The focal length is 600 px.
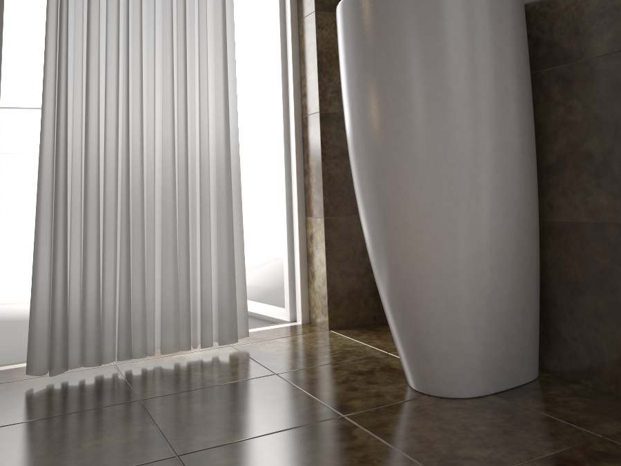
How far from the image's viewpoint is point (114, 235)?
167 cm

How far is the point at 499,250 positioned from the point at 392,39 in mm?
501

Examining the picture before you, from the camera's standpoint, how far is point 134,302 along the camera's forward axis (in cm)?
170

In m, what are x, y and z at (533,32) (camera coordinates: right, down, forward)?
(0.55, -0.48, 1.40)

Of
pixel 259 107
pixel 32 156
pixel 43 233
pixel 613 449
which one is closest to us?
pixel 613 449

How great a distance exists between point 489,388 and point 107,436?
78 centimetres

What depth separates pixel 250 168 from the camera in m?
2.39

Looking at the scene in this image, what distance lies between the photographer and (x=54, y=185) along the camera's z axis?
1.63 m

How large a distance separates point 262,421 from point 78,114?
36.6 inches

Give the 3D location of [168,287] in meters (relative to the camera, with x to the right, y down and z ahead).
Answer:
(-0.40, 0.15, 1.74)

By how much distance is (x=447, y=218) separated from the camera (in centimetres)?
126

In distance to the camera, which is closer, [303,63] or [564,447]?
[564,447]

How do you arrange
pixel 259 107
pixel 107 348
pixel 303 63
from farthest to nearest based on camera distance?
pixel 259 107
pixel 303 63
pixel 107 348

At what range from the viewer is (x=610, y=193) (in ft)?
4.22

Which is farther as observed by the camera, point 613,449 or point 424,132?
point 424,132

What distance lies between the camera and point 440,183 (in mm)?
1244

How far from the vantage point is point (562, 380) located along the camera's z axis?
1461 mm

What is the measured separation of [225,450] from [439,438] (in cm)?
38

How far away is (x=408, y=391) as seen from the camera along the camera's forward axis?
1.43 meters

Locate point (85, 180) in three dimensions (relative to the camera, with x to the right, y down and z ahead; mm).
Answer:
(-609, -141, 1625)

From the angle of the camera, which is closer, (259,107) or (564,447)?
(564,447)

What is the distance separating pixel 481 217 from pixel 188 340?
0.93 metres

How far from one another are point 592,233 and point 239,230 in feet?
3.25
